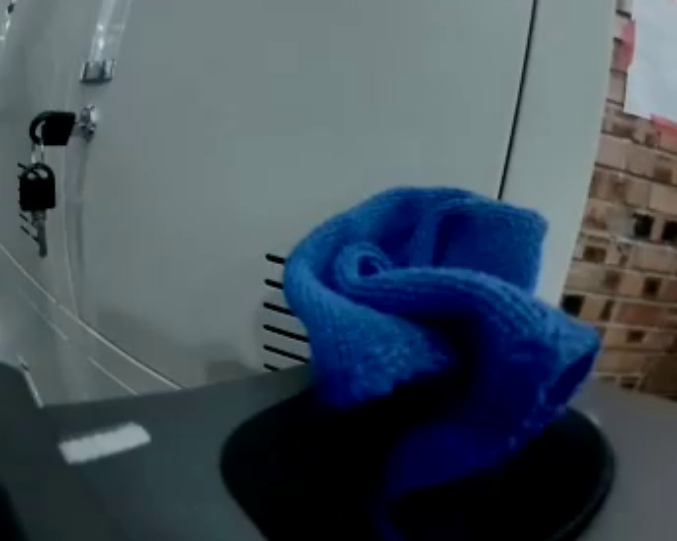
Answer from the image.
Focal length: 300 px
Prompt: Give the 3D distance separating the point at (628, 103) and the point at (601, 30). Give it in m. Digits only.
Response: 0.514

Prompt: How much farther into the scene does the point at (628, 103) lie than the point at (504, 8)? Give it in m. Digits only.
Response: 0.234

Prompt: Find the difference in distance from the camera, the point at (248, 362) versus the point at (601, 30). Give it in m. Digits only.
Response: 0.101

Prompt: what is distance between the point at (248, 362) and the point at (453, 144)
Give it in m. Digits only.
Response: 0.135

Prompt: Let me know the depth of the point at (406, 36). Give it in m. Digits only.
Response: 0.078

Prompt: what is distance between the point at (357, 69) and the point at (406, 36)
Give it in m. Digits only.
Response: 0.021

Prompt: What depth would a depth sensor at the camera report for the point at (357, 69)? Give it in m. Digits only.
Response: 0.088

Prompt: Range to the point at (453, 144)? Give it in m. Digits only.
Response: 0.085

